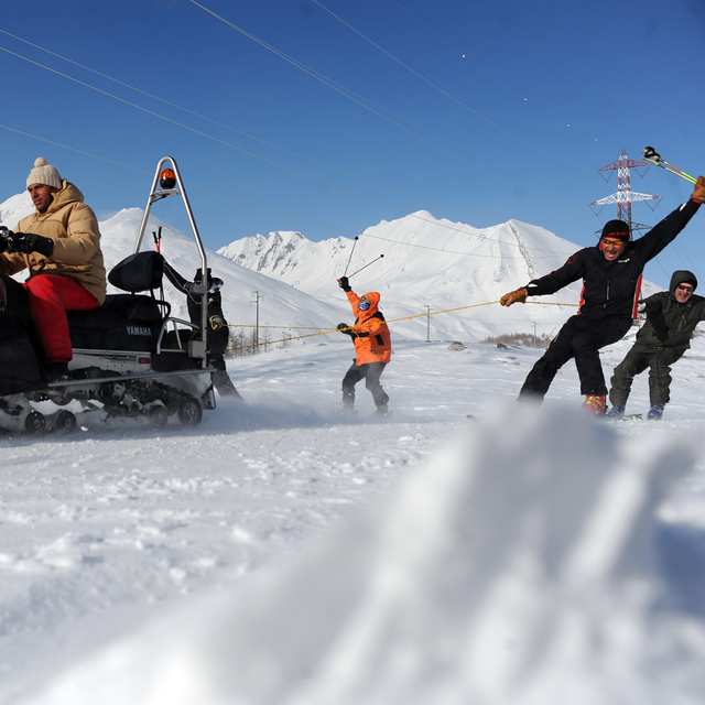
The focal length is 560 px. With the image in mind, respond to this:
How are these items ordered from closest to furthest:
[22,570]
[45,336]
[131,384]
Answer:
[22,570]
[45,336]
[131,384]

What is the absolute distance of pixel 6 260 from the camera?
403 cm

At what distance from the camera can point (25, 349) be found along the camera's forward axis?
3.28m

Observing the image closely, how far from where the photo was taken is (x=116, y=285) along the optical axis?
412cm

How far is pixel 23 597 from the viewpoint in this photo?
4.00ft

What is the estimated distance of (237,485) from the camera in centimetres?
222

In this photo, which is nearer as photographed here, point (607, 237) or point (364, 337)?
point (607, 237)

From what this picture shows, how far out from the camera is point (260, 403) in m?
6.32

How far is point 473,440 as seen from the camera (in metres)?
1.40

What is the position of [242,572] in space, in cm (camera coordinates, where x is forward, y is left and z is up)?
(132, 26, -52)

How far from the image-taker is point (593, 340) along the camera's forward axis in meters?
4.86

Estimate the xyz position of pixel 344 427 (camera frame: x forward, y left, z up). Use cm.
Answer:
(450, 7, -60)

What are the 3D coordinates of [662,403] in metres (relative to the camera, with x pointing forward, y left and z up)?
(6.17, -3.40, -0.56)

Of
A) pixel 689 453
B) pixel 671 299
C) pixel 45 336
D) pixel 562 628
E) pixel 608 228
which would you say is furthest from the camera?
pixel 671 299

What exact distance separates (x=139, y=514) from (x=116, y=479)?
624 mm

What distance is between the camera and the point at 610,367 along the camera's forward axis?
572 inches

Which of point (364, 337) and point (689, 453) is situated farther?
point (364, 337)

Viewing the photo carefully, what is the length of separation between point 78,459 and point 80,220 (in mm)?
1740

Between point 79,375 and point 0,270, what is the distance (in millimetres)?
1039

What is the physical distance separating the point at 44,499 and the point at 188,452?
3.64ft

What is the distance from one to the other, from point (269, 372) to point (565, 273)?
7.59 metres

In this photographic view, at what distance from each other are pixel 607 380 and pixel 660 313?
6.57 meters

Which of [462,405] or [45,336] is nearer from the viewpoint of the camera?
[45,336]
